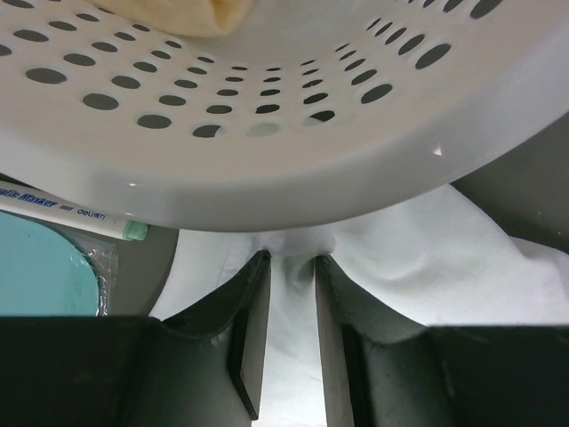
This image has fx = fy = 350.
Suppose I mirror this picture across its horizontal axis. Would the marker pen located at (62, 210) then appear on the right or left?
left

Is a right pan the correct fix for the marker pen located at (62, 210) being off-centre?
no

